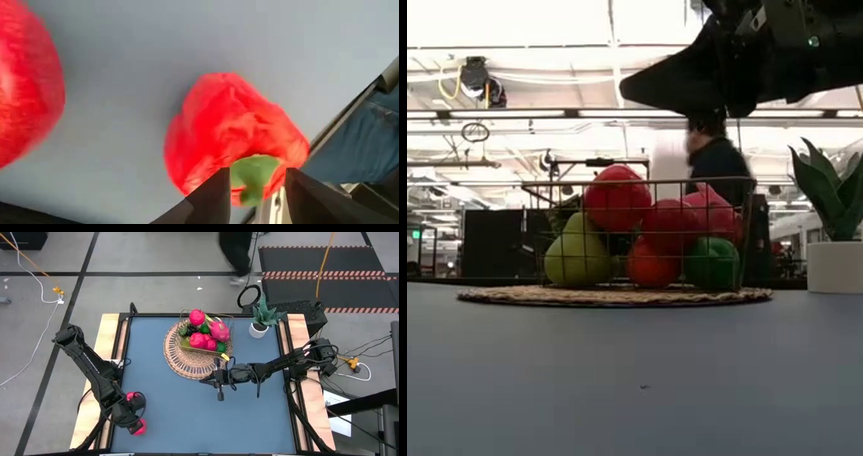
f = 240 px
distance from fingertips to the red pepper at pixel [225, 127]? My estimate: 27 millimetres.
